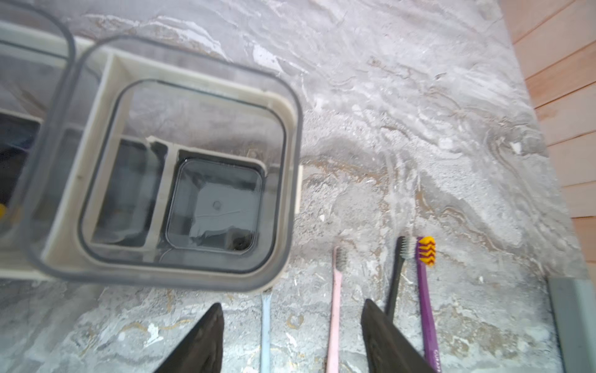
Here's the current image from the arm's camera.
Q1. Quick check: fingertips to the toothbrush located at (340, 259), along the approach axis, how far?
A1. around 79 mm

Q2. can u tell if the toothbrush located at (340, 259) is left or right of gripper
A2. right

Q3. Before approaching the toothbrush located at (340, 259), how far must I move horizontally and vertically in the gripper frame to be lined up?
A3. right 43 mm, down 48 mm

